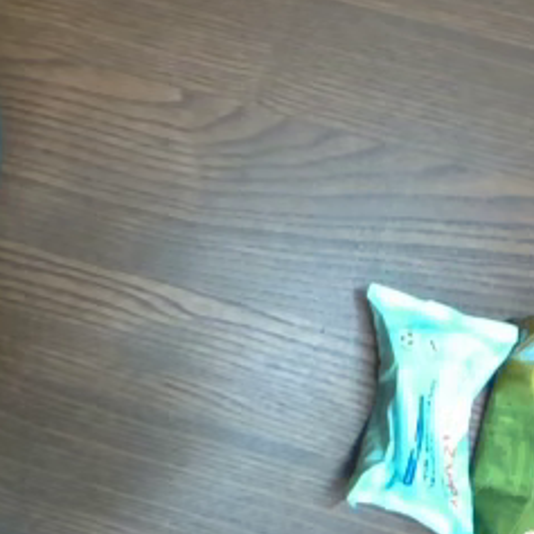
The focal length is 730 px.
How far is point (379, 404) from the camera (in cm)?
41.8
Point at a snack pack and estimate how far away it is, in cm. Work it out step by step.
Position in the image: (447, 345)
Endpoints: (402, 512), (444, 307)
Size in the image = √((444 - 402)² + (512 - 307)²) = 209 px
Real size ≈ 11.6 cm
Depth = focal length · real size / size in the image = 730 · 11.6 / 209 = 40.5 cm
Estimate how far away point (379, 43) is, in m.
0.488
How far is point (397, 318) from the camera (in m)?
0.428
